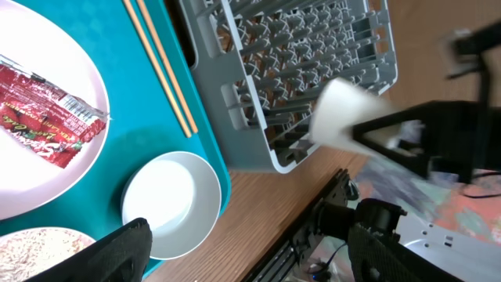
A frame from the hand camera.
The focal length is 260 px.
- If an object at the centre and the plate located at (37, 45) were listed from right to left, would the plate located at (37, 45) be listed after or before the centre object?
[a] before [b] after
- b
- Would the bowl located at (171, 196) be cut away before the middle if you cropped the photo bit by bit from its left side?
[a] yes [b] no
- a
